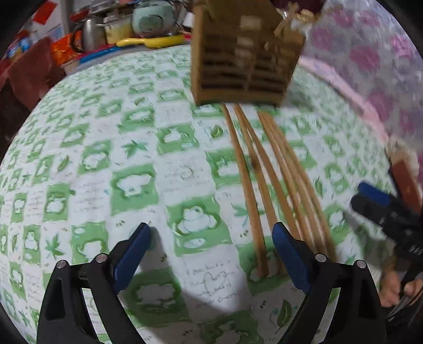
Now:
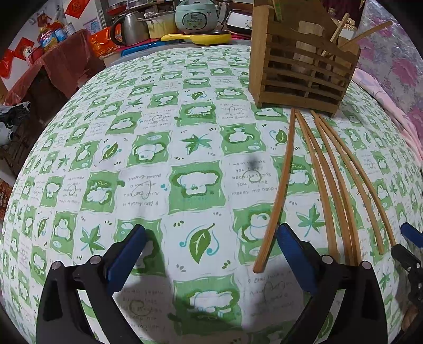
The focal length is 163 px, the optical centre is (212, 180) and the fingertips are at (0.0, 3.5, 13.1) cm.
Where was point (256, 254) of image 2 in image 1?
[191, 247]
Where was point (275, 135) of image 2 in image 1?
[209, 130]
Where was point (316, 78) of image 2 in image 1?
[255, 71]
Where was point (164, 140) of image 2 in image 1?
[107, 148]
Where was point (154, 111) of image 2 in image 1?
[100, 120]
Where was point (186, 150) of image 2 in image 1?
[125, 155]
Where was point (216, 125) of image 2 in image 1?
[153, 127]
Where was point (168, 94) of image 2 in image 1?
[113, 103]
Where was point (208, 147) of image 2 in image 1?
[145, 150]
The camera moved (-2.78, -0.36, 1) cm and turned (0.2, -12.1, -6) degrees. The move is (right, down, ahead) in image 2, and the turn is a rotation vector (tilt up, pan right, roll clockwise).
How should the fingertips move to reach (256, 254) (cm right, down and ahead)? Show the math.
Same point in image 1: (191, 247)
Lens distortion: too large to triangulate
Estimated depth ~ 10.4 cm
Right of the camera ~ 3.1 cm
Down from the camera ~ 5.2 cm
Offset = (right, down, depth) - fingertips = (3.1, 5.2, 10.4) - (0.0, 3.5, 13.1) = (3.1, 1.7, -2.7) cm
Between the fingers? maybe
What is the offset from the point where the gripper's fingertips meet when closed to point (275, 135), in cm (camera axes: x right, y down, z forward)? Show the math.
Same point in image 1: (209, 130)
Lens distortion: too large to triangulate
Estimated depth ~ 16.5 cm
Right of the camera ~ 6.9 cm
Down from the camera ~ -5.0 cm
Offset = (right, down, depth) - fingertips = (6.9, -5.0, 16.5) - (0.0, 3.5, 13.1) = (6.9, -8.5, 3.4) cm
Between the fingers? no
